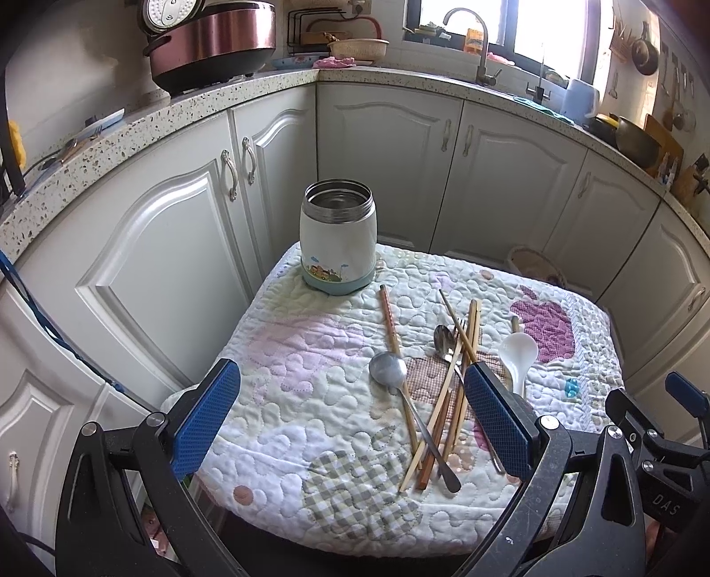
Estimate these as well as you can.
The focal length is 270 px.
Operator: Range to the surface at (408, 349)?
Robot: about 314 mm
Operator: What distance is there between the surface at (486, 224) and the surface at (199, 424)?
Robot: about 1029 mm
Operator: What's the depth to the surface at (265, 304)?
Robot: about 352 mm
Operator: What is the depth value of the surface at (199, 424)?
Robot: about 74 mm
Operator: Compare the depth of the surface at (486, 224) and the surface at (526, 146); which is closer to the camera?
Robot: the surface at (526, 146)
